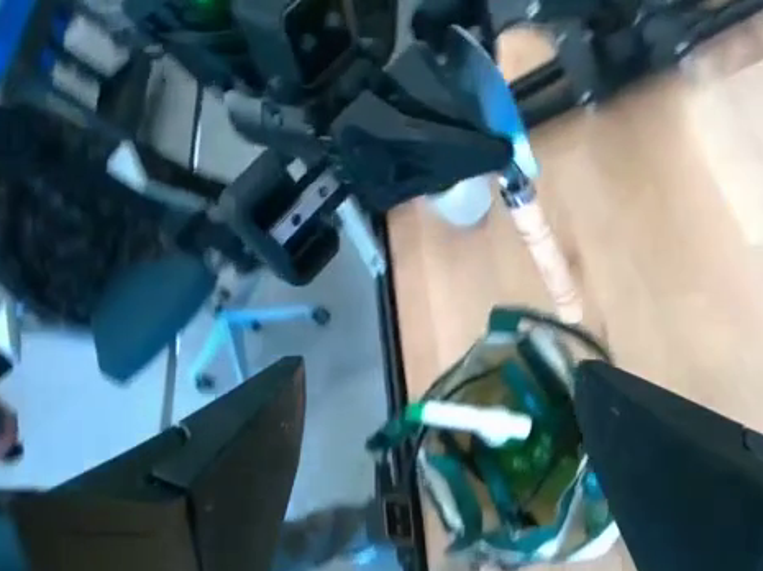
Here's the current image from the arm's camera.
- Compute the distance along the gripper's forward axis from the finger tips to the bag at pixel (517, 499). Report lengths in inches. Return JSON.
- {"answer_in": 8.7}
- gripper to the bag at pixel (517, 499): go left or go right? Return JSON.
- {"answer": "right"}
